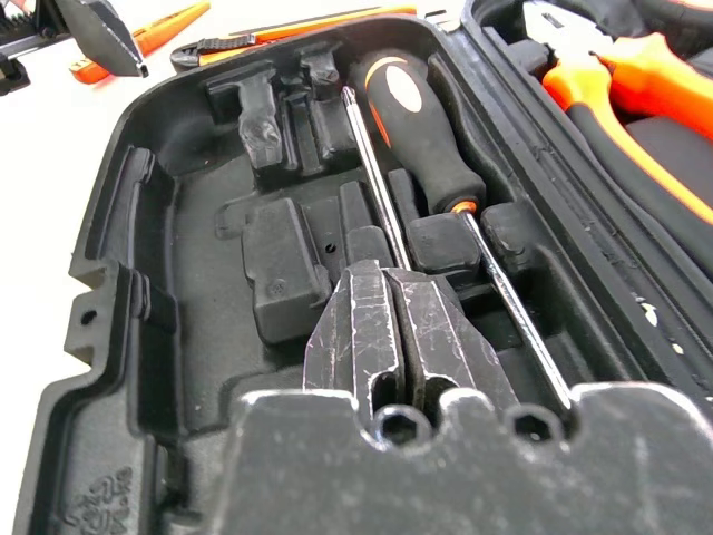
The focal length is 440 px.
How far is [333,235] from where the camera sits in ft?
0.474

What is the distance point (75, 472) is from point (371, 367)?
0.088 meters

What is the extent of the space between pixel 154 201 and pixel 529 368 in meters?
0.146

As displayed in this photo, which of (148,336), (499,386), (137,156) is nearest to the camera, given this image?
(499,386)

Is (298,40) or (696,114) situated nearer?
(696,114)

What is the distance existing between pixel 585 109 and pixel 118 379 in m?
0.158

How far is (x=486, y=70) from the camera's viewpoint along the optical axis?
0.159 meters

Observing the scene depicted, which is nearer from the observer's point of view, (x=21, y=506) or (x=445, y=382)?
(x=445, y=382)

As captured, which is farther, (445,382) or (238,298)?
(238,298)

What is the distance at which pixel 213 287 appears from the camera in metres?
0.152

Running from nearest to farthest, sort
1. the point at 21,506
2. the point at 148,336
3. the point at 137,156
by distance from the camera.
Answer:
the point at 21,506 → the point at 148,336 → the point at 137,156

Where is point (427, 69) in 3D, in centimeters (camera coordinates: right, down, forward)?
(3.0, -8.1, 18.5)

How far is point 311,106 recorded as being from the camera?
18.8 centimetres

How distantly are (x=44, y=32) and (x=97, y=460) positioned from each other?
184 millimetres

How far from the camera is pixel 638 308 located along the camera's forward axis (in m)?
0.097

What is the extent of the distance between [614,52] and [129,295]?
0.179 metres

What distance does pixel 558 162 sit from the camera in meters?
0.126

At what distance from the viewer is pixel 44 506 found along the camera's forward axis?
96 mm

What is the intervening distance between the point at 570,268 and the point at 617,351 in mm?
23

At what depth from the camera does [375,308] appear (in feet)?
0.249

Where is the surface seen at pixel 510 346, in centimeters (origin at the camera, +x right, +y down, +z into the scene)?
(4.0, 2.1, 11.1)

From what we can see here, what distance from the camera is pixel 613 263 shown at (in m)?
0.105

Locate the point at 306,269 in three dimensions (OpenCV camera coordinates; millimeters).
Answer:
(-14, 2, 127)
